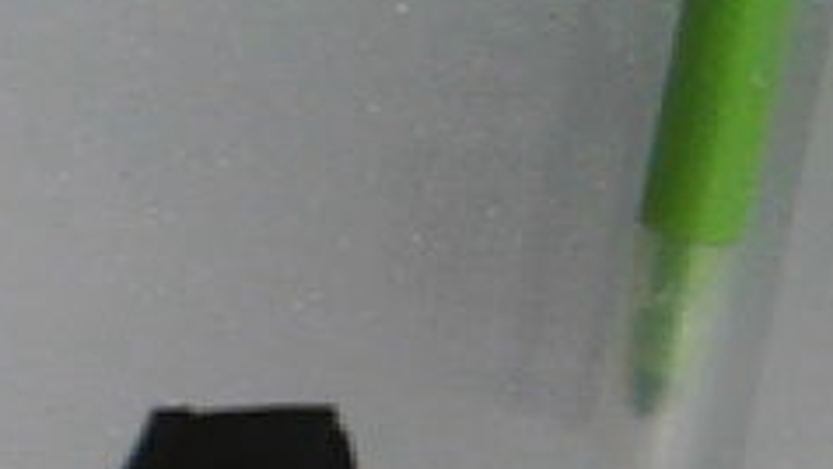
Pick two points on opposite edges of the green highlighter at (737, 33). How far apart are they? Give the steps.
Real size ≈ 1.5 cm
Edge pixels: (681, 21), (784, 43)
Size in the image = √((784 − 681)² + (43 − 21)²) = 105 px
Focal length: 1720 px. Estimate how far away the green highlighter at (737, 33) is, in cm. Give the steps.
Distance from the camera = focal length × real size / size in the image = 1720 × 1.5 / 105 = 24.6 cm
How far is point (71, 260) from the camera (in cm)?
27.3
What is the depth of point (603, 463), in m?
0.256
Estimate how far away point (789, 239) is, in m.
0.255
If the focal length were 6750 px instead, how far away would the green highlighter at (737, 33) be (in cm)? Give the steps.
Distance from the camera = focal length × real size / size in the image = 6750 × 1.5 / 105 = 96.4 cm
